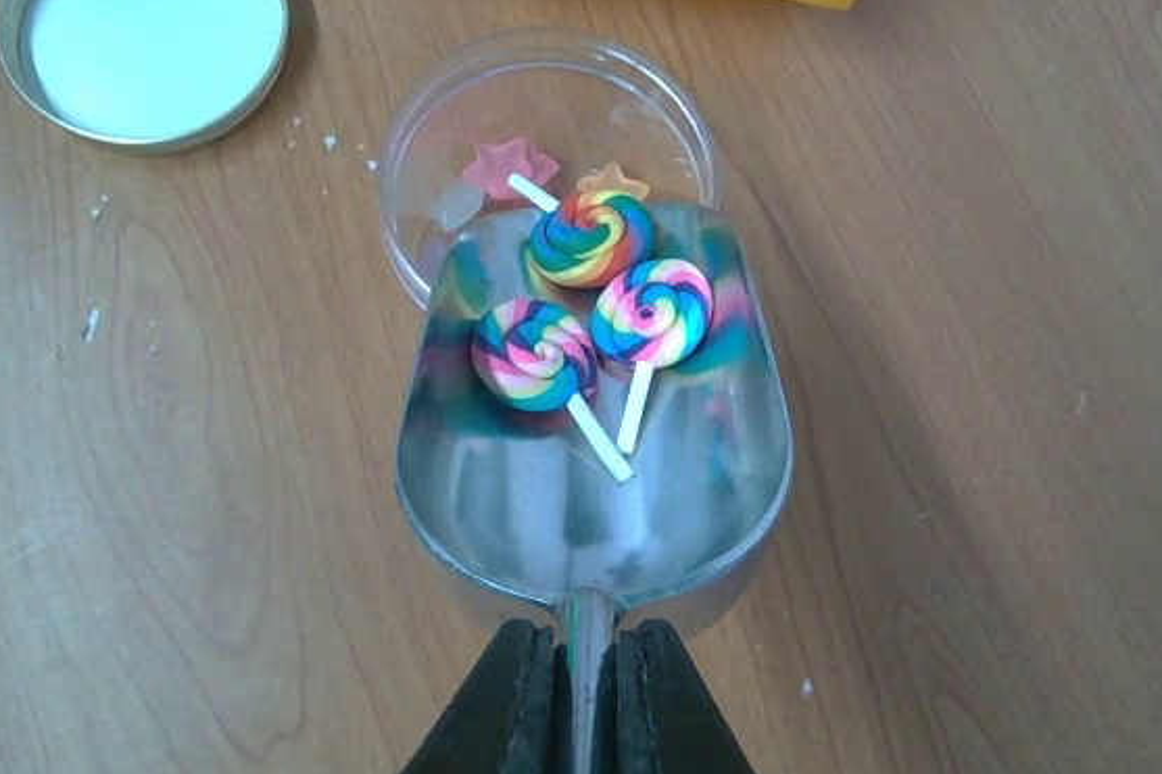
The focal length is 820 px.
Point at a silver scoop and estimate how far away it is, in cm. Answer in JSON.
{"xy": [507, 493], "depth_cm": 12.4}
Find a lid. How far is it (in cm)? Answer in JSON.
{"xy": [142, 17], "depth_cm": 25.8}
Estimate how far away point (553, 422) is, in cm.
14.0
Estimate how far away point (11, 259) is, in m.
0.24
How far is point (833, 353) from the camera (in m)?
0.26
